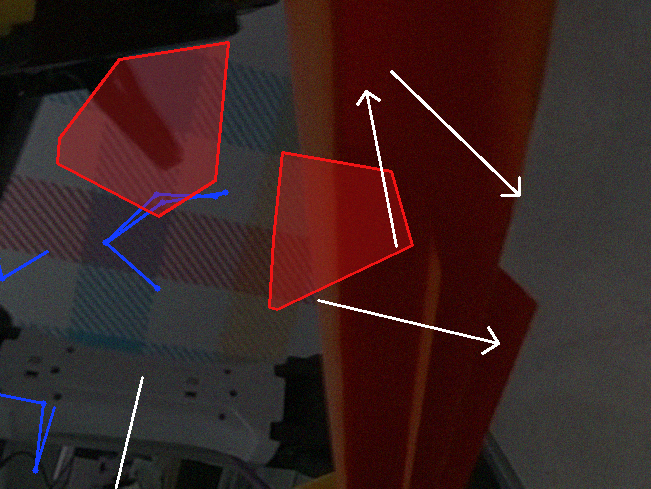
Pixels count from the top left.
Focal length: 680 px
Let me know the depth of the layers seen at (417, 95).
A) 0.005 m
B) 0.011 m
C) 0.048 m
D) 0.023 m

C) 0.048 m

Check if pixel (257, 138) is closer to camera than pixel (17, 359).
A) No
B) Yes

A) No

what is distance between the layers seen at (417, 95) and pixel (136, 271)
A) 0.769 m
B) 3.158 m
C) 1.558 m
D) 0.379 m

A) 0.769 m

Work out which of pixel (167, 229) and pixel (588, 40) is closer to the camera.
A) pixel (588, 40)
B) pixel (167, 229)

A) pixel (588, 40)

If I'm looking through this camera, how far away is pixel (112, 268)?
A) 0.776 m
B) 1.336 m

A) 0.776 m

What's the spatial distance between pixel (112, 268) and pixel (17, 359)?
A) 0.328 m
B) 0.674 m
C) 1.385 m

A) 0.328 m

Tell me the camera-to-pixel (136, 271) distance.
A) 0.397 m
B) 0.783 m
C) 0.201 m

B) 0.783 m

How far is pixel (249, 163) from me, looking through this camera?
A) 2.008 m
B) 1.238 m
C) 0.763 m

C) 0.763 m

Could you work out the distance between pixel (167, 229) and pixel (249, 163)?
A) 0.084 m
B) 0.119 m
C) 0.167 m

B) 0.119 m

